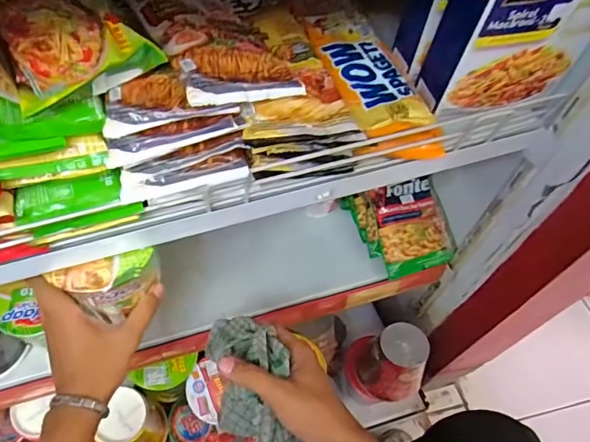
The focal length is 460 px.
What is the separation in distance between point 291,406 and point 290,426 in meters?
0.018

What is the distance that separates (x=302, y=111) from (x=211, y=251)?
0.345 meters

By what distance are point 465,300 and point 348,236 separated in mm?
193

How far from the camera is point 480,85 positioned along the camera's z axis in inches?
16.97

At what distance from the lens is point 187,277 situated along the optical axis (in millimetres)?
638

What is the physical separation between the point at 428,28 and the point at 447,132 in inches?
3.69

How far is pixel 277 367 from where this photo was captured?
0.425 metres

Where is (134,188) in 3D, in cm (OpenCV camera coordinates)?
(-12.3, -2.4, 33.7)

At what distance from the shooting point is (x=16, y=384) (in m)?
0.521

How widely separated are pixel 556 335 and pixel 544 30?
38.07 inches

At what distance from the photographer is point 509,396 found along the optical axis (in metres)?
1.234

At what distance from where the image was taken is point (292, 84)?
37.1 centimetres

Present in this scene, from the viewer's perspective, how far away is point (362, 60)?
462 mm

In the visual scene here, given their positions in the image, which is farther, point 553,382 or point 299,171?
point 553,382

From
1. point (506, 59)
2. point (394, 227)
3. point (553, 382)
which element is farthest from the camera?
point (553, 382)

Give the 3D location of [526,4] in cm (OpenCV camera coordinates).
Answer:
(16.5, -15.7, 36.9)

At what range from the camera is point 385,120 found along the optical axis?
1.350 ft

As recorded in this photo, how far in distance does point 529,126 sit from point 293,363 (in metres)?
0.328

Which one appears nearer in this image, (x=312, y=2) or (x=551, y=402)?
(x=312, y=2)

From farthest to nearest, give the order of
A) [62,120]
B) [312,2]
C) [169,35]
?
[312,2], [169,35], [62,120]

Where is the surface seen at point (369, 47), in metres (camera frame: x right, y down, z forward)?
(0.069, -0.168, 0.471)

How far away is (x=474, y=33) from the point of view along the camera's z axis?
15.02 inches

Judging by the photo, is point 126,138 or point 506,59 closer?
point 126,138
